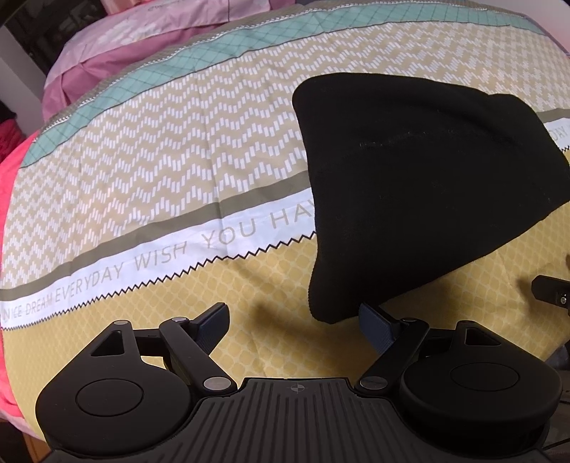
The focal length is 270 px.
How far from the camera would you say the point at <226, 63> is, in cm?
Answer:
Approx. 35 cm
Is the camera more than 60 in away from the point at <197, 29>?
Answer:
No
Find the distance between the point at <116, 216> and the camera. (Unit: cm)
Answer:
Approx. 28 cm
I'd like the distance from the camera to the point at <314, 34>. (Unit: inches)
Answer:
Approx. 14 in
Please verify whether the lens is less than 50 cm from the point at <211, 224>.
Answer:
Yes
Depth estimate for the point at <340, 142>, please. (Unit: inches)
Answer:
Approx. 7 in
